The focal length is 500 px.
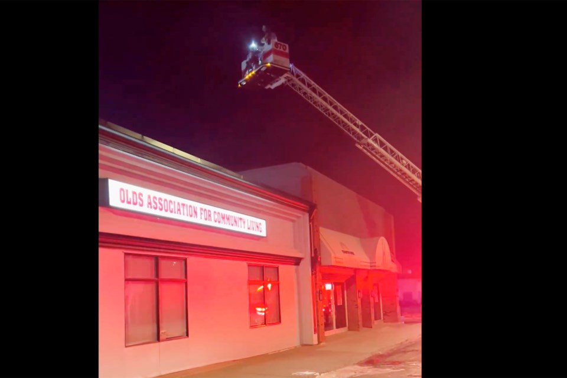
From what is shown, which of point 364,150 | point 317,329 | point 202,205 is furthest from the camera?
point 364,150

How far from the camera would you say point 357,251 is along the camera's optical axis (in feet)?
74.5

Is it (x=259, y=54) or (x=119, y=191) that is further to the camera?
(x=259, y=54)

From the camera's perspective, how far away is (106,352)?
905 centimetres

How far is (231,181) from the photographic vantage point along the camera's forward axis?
13.4 meters

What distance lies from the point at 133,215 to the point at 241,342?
5.04 meters

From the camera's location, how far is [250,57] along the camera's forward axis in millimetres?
18922

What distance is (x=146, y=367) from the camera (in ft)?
32.8

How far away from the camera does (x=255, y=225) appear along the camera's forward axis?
570 inches

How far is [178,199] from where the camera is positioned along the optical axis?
37.1 ft

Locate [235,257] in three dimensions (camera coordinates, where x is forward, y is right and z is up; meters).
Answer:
(13.49, -1.30, -1.86)

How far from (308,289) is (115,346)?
8.61 m

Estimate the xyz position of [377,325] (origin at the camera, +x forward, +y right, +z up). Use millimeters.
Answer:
(24719, 4676, -6758)

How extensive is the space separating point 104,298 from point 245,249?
17.1ft

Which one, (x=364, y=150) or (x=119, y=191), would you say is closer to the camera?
(x=119, y=191)

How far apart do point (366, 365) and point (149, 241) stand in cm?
621

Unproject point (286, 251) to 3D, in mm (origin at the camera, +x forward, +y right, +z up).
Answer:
(16203, 106, -2028)

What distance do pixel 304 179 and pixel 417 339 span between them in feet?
24.1

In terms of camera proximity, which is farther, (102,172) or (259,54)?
(259,54)

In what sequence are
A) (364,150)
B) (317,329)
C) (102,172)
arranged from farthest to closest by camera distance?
(364,150), (317,329), (102,172)

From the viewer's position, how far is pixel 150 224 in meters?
10.5

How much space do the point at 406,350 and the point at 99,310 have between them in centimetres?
1000

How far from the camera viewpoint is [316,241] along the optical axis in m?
17.7
